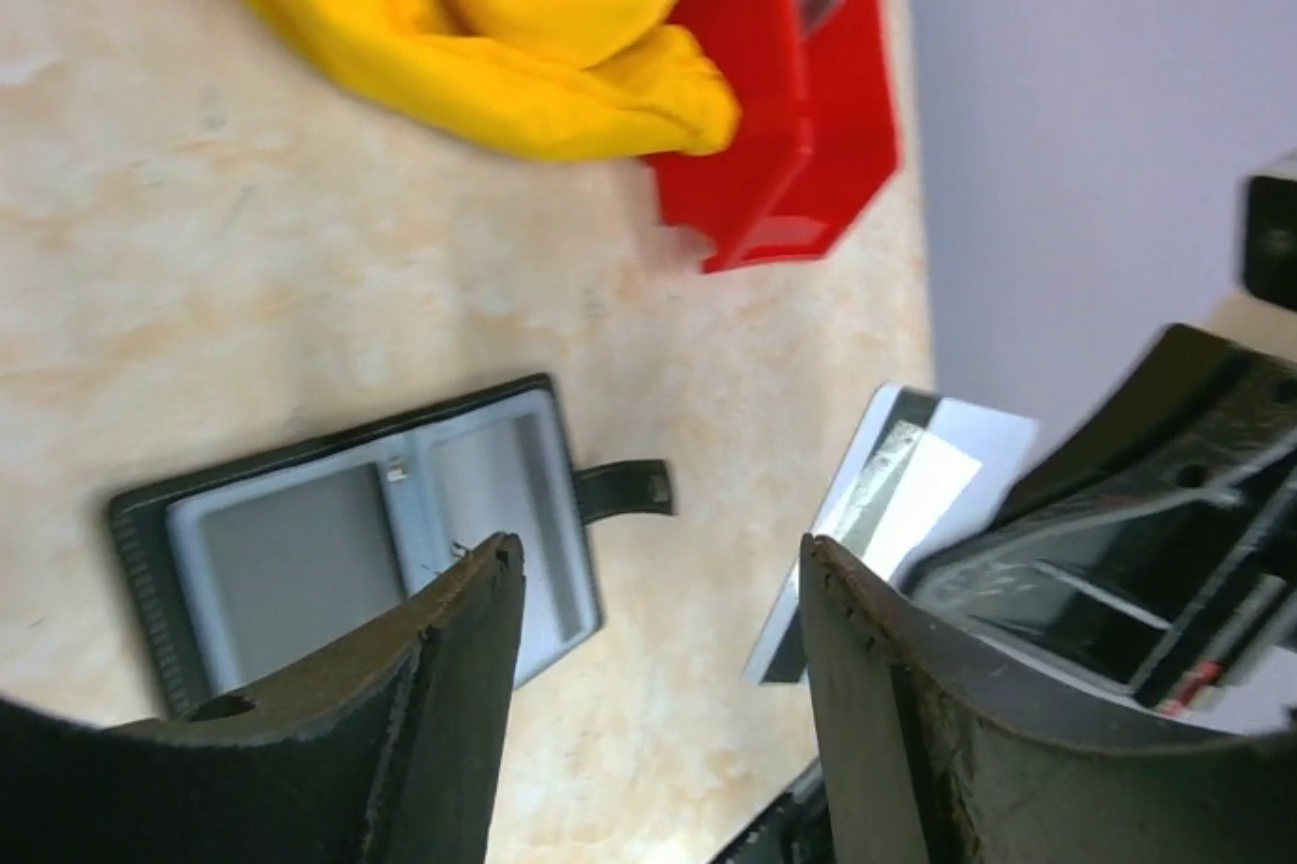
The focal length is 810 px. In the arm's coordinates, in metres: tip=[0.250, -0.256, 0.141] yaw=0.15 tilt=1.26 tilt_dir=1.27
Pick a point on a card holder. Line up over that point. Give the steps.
Card holder: pixel (280, 544)
Going straight down, the gripper lands at: (313, 560)
Gap right in the image ≈ -0.010 m
Gap up in the image ≈ 0.003 m
Image right, in the arm's axes = (cos(yaw), sin(yaw)) = (cos(0.15), sin(0.15)) = (0.989, 0.149)
Image up, in the arm's axes = (-sin(yaw), cos(yaw)) = (-0.149, 0.989)
Move = gap right × image right + gap up × image up = -0.010 × (0.989, 0.149) + 0.003 × (-0.149, 0.989) = (-0.010, 0.001) m
New position = tip + move = (0.250, -0.256) + (-0.010, 0.001) = (0.240, -0.255) m
Distance to move = √((-0.010)² + 0.001²) = 0.010 m
Already lined up (within 0.02 m)? 0.010 < 0.02, so yes
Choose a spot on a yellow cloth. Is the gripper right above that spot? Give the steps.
Yellow cloth: pixel (538, 107)
Going straight down, the gripper lands at: (313, 560)
Gap right in the image ≈ 0.044 m
Gap up in the image ≈ 0.141 m
Image right, in the arm's axes = (cos(yaw), sin(yaw)) = (cos(0.15), sin(0.15)) = (0.989, 0.149)
Image up, in the arm's axes = (-sin(yaw), cos(yaw)) = (-0.149, 0.989)
Move = gap right × image right + gap up × image up = 0.044 × (0.989, 0.149) + 0.141 × (-0.149, 0.989) = (0.023, 0.146) m
New position = tip + move = (0.250, -0.256) + (0.023, 0.146) = (0.273, -0.110) m
Distance to move = √(0.023² + 0.146²) = 0.148 m
Lined up (within 0.02 m)? 0.148 ≥ 0.02, so no
